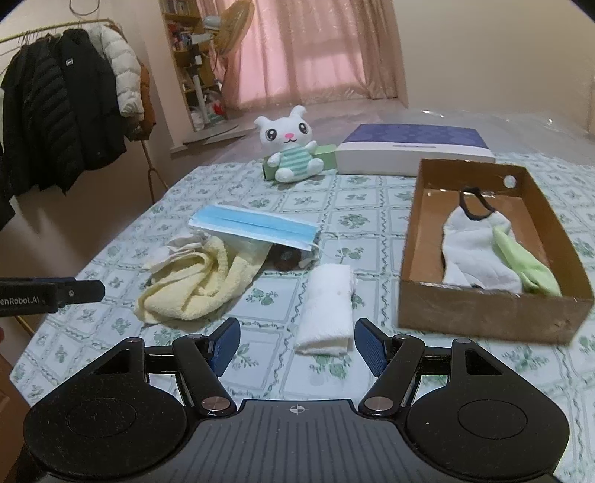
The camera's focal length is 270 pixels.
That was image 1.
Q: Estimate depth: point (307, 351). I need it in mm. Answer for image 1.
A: About 264 mm from the camera.
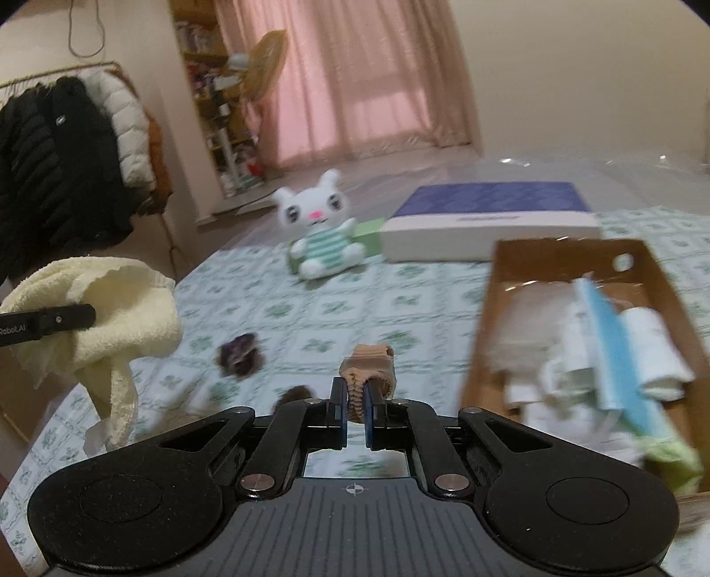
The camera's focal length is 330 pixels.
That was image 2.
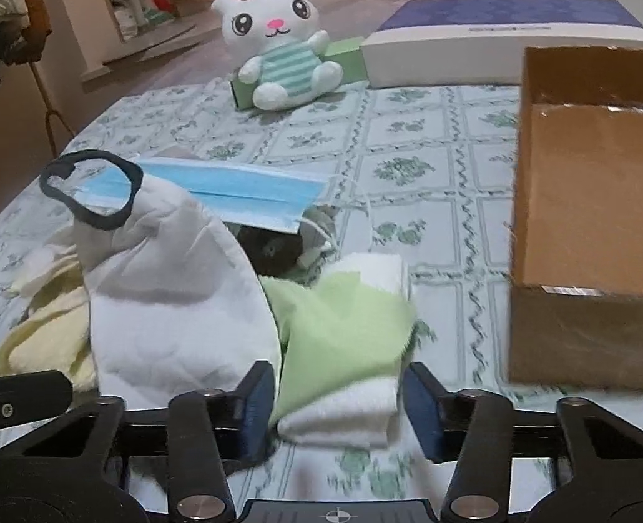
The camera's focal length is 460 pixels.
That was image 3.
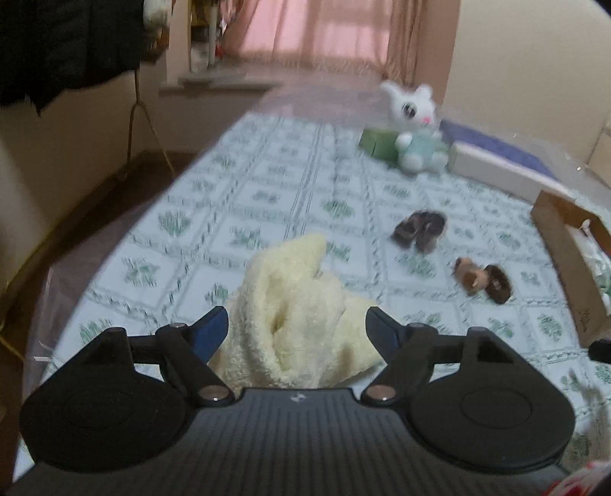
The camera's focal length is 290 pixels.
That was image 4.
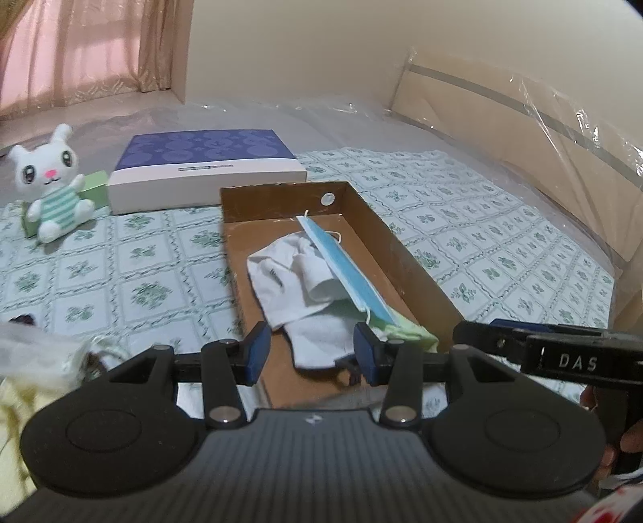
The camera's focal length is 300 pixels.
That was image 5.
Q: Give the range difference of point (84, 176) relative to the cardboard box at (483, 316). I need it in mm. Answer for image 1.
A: 880 mm more distance.
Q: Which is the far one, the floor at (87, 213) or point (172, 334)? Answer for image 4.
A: Farther: the floor at (87, 213)
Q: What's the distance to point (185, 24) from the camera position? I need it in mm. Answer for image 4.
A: 1195 mm.
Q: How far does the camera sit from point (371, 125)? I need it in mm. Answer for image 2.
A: Roughly 1838 mm from the viewpoint.
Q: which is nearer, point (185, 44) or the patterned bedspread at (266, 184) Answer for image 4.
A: The patterned bedspread at (266, 184) is in front.
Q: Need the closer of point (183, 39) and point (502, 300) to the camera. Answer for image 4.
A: Point (502, 300) is closest.
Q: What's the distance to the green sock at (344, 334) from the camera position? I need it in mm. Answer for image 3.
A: Approximately 219 mm.
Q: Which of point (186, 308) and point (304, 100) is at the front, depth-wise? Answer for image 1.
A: It looks like point (186, 308) is nearer.
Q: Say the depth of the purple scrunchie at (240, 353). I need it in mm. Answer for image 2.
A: It's roughly 371 mm from the lens.
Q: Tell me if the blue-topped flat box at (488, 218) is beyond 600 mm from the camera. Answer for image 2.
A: no
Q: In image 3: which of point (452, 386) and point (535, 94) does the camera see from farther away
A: Point (535, 94), it's more distant.
